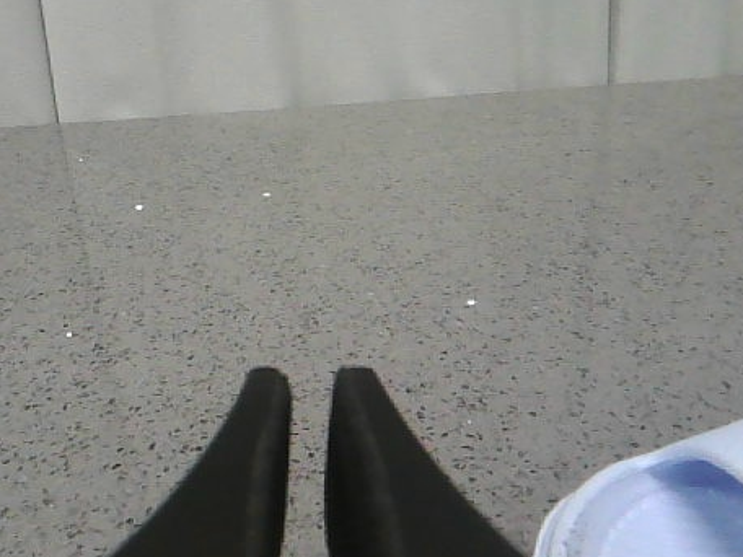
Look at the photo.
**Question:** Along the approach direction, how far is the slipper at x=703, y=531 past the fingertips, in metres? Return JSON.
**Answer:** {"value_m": 0.054}

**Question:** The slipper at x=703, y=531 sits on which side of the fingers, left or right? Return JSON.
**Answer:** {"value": "right"}

